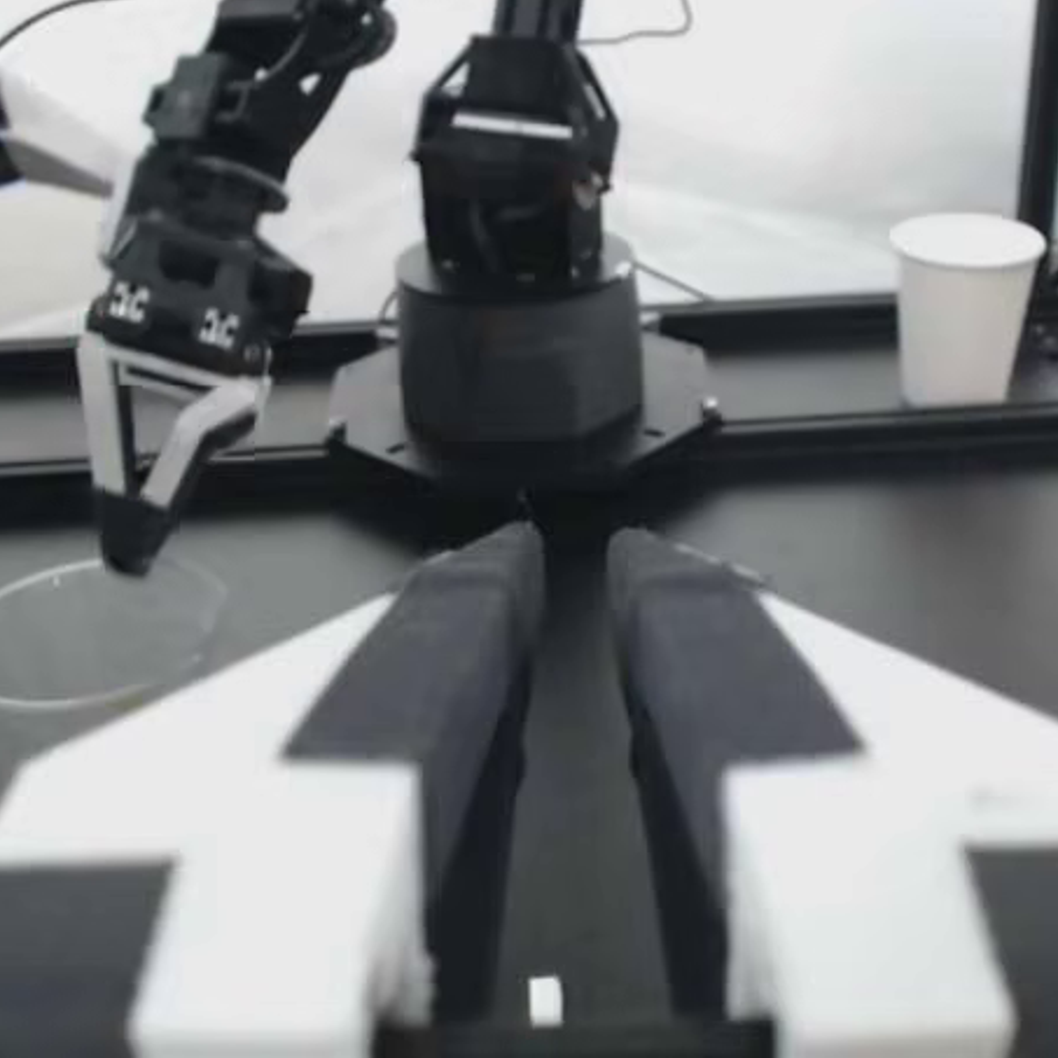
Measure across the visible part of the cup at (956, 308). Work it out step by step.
Actual size ≈ 6.2 cm
Edge pixels: (899, 312), (1025, 305)
Apparent size = √((1025 - 899)² + (312 - 305)²) = 126 px
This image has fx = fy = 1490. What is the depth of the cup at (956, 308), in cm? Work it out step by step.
Depth = focal length × actual size / apparent size = 1490 × 6.2 / 126 = 73.3 cm
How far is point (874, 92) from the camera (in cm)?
92.3
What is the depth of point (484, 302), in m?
0.672
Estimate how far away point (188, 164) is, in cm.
52.4
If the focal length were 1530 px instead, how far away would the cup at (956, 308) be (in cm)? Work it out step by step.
Depth = focal length × actual size / apparent size = 1530 × 6.2 / 126 = 75.3 cm
